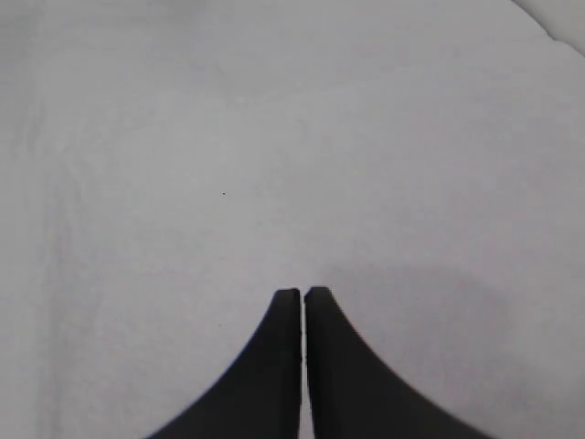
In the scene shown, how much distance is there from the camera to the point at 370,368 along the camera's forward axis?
0.09 m

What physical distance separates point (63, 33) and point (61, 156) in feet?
0.52

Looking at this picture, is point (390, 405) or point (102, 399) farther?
point (102, 399)

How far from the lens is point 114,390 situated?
195mm

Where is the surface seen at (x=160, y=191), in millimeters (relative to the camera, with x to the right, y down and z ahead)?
(-82, -5, 270)

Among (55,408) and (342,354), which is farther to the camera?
(55,408)

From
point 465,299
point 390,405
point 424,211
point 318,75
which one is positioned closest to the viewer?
point 390,405

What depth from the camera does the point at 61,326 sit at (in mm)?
214

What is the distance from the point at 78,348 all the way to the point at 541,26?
16.43 inches

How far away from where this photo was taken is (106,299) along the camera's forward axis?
0.22m

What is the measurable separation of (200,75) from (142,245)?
0.522 feet

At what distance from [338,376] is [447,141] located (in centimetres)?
24.8

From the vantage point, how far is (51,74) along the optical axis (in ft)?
1.14

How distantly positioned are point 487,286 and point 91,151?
249 millimetres

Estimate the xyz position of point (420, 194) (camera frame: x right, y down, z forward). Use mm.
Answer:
(73, -3, 271)

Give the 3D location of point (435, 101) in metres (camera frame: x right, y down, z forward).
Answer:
(0.100, -0.071, 0.329)

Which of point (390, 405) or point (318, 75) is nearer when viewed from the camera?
point (390, 405)

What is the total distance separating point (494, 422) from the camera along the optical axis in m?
0.19

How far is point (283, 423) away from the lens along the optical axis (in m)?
0.07

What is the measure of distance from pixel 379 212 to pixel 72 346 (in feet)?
0.56

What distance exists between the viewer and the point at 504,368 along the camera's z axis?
0.666 feet

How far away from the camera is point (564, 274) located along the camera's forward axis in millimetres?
235

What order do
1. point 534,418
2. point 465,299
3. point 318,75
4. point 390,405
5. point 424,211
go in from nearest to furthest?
point 390,405
point 534,418
point 465,299
point 424,211
point 318,75
